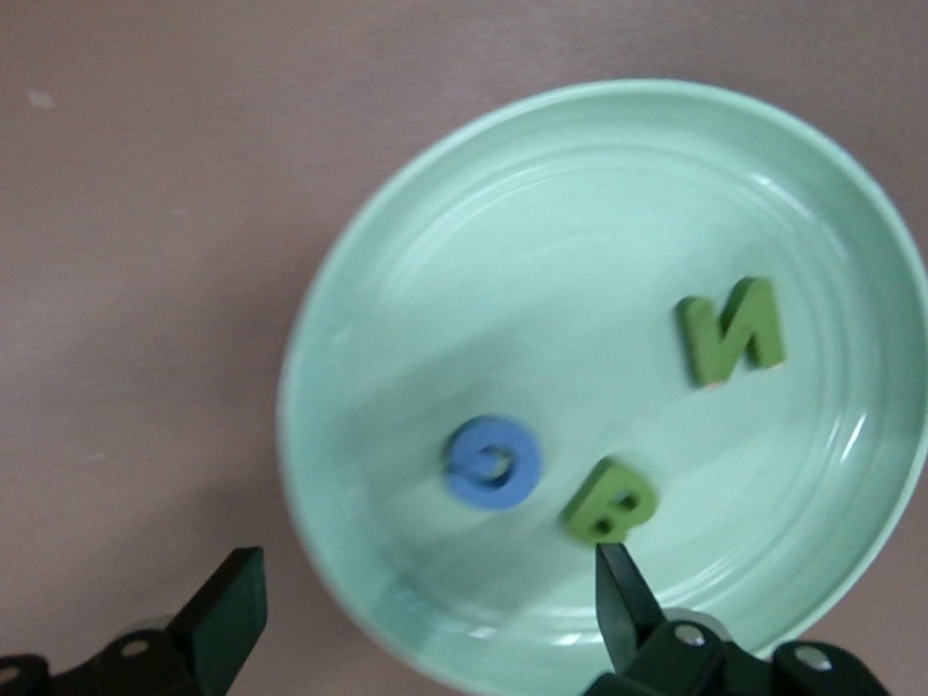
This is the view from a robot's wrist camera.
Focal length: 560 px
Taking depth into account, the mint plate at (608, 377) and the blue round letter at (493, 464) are 4.8cm apart.
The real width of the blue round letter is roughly 3.2cm.
